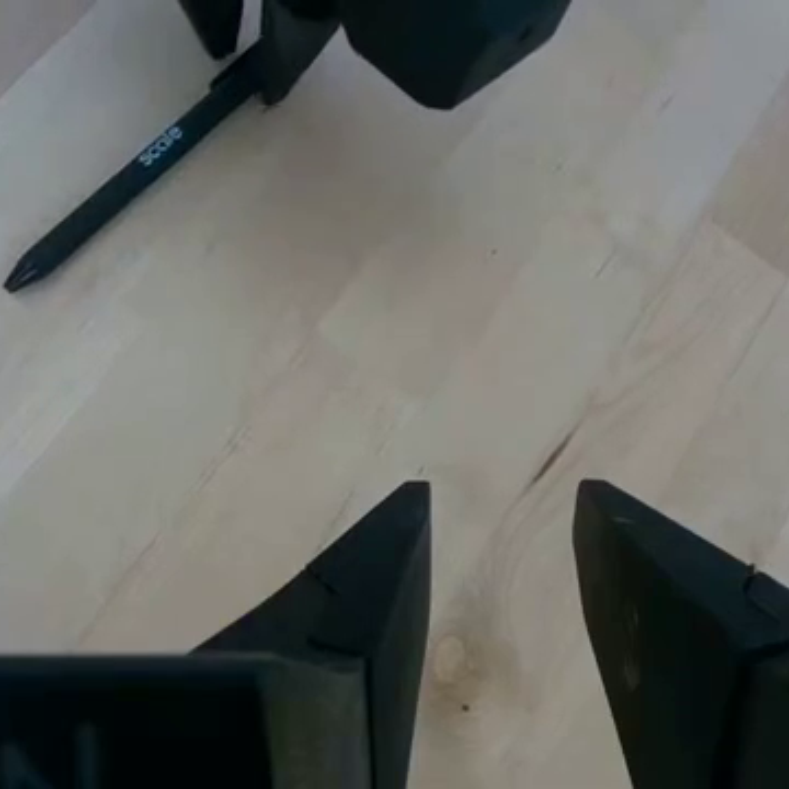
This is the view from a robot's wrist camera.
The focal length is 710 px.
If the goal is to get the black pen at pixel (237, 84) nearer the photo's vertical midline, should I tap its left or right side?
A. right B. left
B
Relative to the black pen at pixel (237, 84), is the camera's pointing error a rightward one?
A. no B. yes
B
